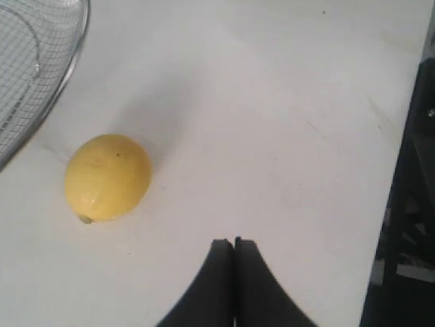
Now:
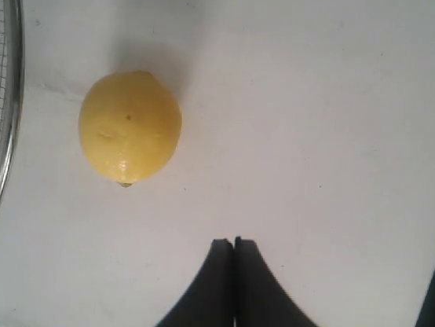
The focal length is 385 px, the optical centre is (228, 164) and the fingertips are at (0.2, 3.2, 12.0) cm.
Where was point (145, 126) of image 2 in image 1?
[128, 164]
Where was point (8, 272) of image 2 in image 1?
out of view
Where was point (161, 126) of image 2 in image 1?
[138, 170]
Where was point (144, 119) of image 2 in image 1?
[129, 160]
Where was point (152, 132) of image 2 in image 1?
[131, 171]
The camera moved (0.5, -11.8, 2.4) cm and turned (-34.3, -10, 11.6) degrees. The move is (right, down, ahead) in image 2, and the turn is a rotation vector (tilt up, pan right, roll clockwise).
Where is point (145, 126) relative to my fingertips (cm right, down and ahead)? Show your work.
Same point in image 1: (128, 164)
Lens distortion: small
Corrected for the turn = (128, 164) rotated by (34.3, 10, -11.6) degrees = (163, -74)
Parallax in y = -74 - 126 = -200 px
Pixels from centre = -74 - 164 = -238 px
Depth = (focal length · move down - pixels from centre · move ahead) / parallax = (385 · (-11.8) - (-238) · 2.4) / (-200) = (-4543 - (-571.2)) / (-200) = -3971.8 / (-200) = 19.9 cm
Right of the camera = (x - centre x) · depth / focal length = (145 - 228) · 19.9 / 385 = -4.3 cm
Down from the camera = (y - centre y) · depth / focal length = (126 - 164) · 19.9 / 385 = -2.0 cm
Offset = (right, down, depth) - fingertips = (-4.3, -2.0, 19.9) - (0.2, 3.2, 12.0) = (-4.5, -5.2, 7.9) cm
Would closing now pinch that exact spot? no
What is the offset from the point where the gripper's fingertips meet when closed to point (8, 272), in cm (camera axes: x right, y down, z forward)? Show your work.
Same point in image 1: out of view, so can't triangulate
Depth ≈ 26.8 cm
Right of the camera ≈ -15.1 cm
Down from the camera ≈ 7.4 cm
Offset = (right, down, depth) - fingertips = (-15.1, 7.4, 26.8) - (0.2, 3.2, 12.0) = (-15.3, 4.2, 14.8) cm
Would closing now pinch that exact spot? no
